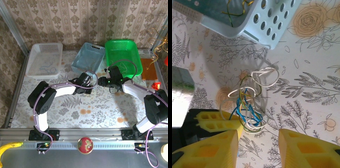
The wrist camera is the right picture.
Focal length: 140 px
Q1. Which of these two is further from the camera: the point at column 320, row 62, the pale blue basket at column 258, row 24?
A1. point at column 320, row 62

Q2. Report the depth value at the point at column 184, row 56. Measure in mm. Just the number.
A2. 309

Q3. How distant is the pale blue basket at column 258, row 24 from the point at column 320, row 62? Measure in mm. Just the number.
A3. 85

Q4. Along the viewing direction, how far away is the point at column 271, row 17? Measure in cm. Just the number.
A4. 14.6

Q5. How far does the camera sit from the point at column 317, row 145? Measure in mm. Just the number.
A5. 69

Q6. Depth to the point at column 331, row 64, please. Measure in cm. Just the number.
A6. 15.6

